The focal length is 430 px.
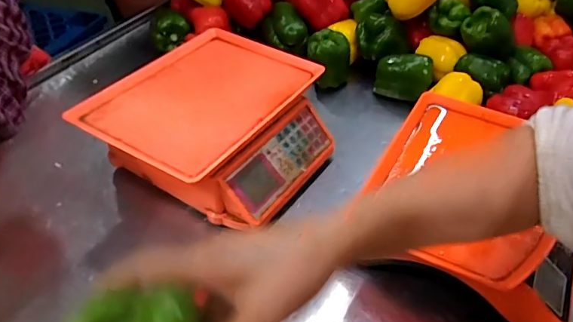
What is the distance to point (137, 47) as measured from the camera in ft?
3.209

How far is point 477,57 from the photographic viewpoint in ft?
2.441

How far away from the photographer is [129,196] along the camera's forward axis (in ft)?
2.255

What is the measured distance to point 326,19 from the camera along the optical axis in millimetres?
871

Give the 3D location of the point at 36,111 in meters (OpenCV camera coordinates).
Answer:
(-0.434, -0.088, 0.847)

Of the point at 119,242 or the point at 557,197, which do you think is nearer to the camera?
the point at 557,197

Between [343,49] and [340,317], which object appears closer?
[340,317]

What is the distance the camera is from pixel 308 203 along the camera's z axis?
2.181 feet

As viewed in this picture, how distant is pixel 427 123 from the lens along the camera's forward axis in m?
0.606

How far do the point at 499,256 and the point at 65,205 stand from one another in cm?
61.2

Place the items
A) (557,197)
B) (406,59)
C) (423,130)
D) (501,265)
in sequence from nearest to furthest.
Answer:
(557,197) → (501,265) → (423,130) → (406,59)

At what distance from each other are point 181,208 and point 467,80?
0.517 metres

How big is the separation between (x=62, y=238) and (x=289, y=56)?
0.419m

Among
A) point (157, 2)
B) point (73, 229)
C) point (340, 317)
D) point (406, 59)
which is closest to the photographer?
point (340, 317)

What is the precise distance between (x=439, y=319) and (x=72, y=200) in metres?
0.558

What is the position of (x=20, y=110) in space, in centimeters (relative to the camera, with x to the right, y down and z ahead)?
(-30.7, -6.0, 56.6)

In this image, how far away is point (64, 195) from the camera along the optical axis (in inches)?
28.61

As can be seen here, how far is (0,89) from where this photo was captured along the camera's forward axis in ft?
1.785

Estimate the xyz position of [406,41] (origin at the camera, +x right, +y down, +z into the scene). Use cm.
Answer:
(24.0, -23.7, 82.9)

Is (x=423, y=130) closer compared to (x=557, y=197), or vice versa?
(x=557, y=197)

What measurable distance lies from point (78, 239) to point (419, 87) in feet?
1.972

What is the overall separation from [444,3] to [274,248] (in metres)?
0.708

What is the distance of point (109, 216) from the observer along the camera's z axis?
0.669m
